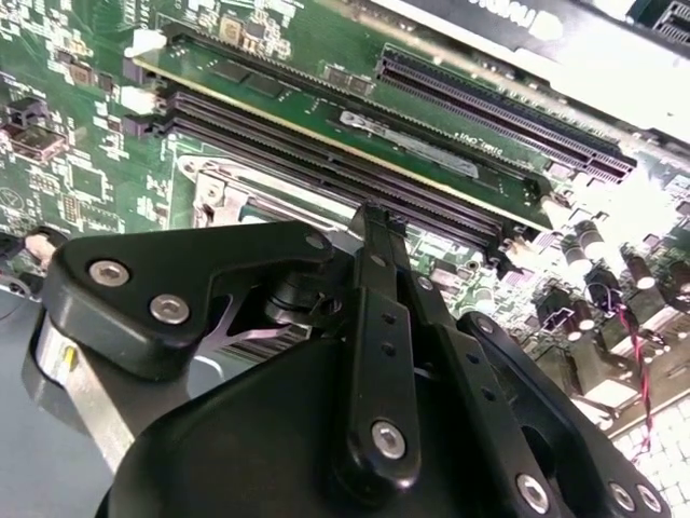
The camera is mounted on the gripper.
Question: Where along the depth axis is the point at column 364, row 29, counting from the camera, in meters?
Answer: 0.134 m

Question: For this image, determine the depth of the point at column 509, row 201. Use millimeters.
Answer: 134 mm

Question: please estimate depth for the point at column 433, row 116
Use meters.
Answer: 0.147 m

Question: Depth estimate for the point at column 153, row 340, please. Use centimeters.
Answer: 6.6 cm

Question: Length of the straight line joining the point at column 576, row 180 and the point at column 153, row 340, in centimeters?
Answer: 14.6 cm

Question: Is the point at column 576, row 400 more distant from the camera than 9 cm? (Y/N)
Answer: Y

